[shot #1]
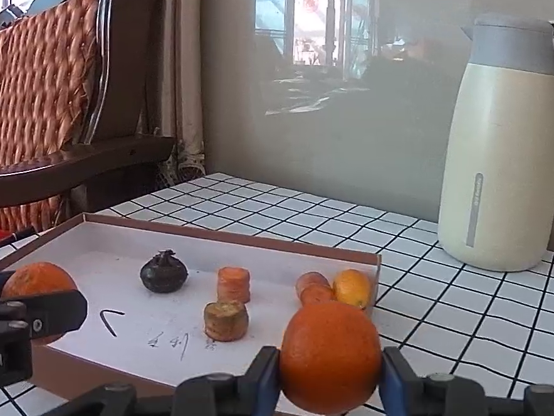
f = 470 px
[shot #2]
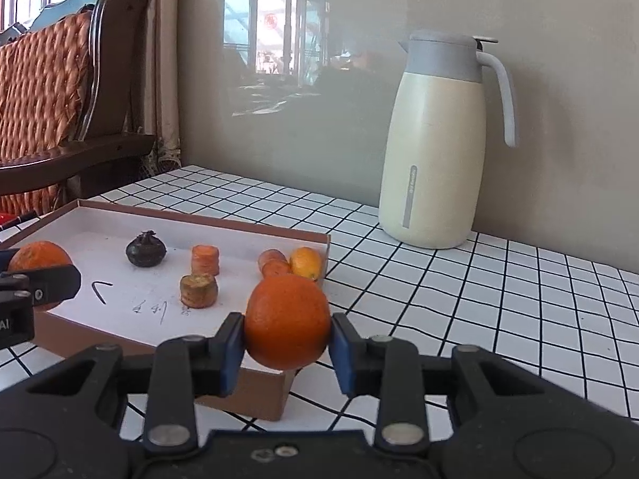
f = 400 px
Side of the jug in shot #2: right.
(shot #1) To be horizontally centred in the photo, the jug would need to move left.
